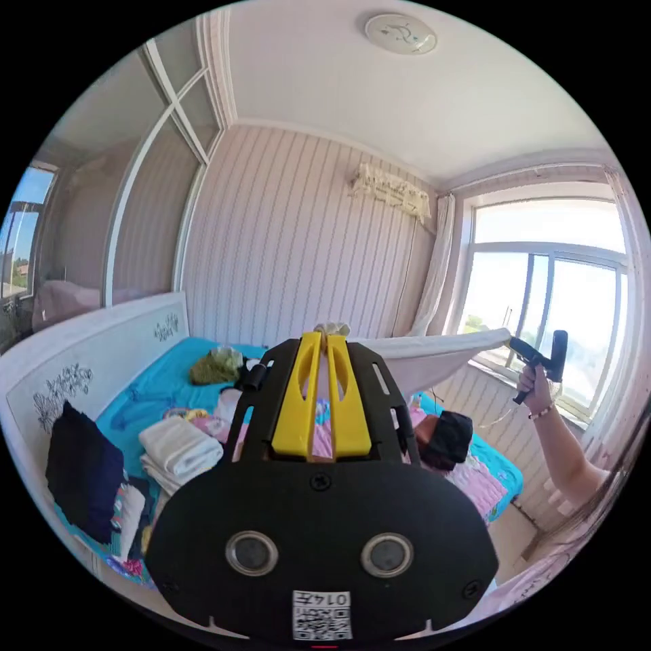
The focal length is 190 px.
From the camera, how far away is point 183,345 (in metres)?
1.54

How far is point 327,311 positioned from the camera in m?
2.19

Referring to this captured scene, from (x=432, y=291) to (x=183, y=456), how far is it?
268.7 centimetres

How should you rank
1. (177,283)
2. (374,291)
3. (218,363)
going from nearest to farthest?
(218,363) < (177,283) < (374,291)

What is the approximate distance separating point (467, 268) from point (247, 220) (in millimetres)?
2668

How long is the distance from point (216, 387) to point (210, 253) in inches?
53.33

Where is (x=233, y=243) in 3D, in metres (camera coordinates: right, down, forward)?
(-0.972, -0.887, 1.680)

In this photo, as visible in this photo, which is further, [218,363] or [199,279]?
[199,279]

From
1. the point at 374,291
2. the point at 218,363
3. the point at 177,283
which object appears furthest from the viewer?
the point at 374,291

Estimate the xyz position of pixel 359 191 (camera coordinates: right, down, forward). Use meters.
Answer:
(0.337, -1.547, 1.772)

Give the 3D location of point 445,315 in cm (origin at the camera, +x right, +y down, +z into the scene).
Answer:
(146.9, -19.9, 216.1)

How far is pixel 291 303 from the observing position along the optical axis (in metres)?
2.05

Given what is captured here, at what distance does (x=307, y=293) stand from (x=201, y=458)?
1781 millimetres

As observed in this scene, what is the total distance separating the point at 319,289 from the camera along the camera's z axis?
2080 millimetres

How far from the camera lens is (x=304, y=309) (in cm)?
211.6

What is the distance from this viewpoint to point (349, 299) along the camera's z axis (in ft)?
7.27

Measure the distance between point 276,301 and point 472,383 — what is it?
7.585ft

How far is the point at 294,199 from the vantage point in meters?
1.68

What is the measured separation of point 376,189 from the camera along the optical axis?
1707mm

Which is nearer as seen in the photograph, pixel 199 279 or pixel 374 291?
pixel 199 279

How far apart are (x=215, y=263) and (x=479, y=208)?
3375 mm

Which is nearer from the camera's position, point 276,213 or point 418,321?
point 276,213

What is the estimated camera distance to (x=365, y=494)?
42 mm
